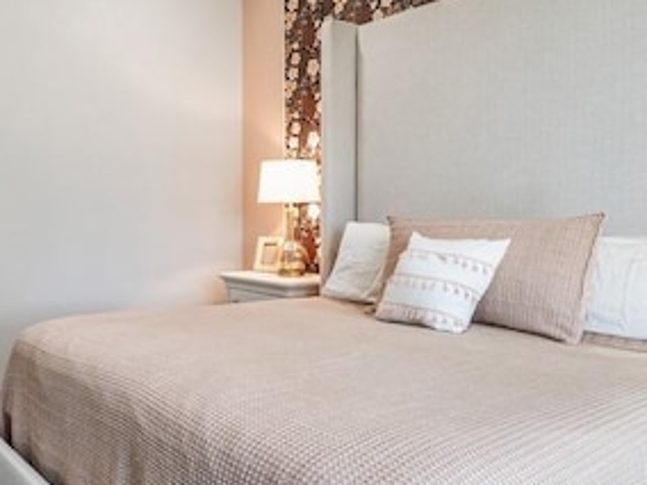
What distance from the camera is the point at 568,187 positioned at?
2801 mm

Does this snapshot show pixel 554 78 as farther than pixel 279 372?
Yes

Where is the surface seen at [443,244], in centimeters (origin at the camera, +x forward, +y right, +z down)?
(252, 40, 0)

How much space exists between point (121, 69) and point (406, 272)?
220cm

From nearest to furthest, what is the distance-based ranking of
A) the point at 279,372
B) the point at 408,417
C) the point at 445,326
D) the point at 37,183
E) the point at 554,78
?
1. the point at 408,417
2. the point at 279,372
3. the point at 445,326
4. the point at 554,78
5. the point at 37,183

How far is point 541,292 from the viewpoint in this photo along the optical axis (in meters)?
2.33

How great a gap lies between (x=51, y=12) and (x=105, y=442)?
8.86ft

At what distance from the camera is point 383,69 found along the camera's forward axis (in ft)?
11.2

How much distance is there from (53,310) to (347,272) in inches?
64.0

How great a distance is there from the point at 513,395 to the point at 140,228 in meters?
2.77

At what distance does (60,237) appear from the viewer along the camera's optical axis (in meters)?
3.49

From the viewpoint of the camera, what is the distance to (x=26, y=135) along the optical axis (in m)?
3.32

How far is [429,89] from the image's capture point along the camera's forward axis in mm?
3230

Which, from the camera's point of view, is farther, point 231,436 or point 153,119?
point 153,119

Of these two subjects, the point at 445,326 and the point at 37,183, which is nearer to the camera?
the point at 445,326

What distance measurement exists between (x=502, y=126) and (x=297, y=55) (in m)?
1.45

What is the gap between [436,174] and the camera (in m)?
3.22

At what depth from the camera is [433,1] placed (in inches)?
129

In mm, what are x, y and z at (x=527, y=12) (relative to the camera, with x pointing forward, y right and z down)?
(2889, 787, -930)

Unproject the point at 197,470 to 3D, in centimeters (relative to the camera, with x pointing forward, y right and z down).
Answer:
(126, -24, 43)

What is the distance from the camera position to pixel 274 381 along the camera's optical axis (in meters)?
1.52

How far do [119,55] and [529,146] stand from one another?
87.8 inches

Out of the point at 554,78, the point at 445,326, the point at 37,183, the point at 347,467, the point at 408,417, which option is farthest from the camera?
the point at 37,183
